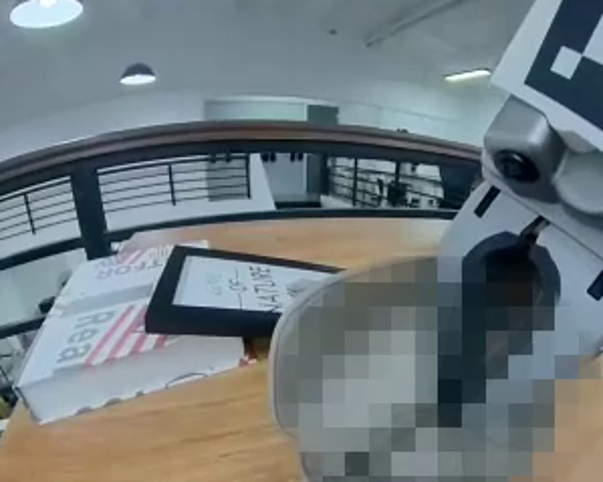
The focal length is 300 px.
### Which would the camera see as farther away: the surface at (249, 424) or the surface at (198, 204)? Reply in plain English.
When the surface at (249, 424) and the surface at (198, 204) are compared by camera distance, the farther is the surface at (198, 204).

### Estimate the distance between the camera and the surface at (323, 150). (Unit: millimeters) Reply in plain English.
The surface at (323, 150) sits 898 mm from the camera.

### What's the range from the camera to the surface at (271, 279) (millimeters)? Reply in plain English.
From where the picture was taken, the surface at (271, 279) is about 307 mm away.

